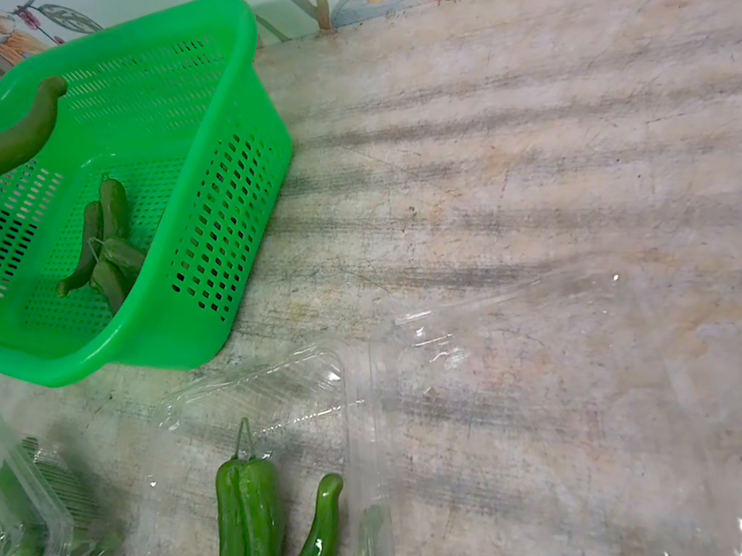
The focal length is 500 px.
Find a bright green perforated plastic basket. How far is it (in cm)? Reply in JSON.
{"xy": [169, 122], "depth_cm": 45.2}
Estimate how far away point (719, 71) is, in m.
0.277
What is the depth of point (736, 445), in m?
0.210
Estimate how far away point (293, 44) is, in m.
0.463
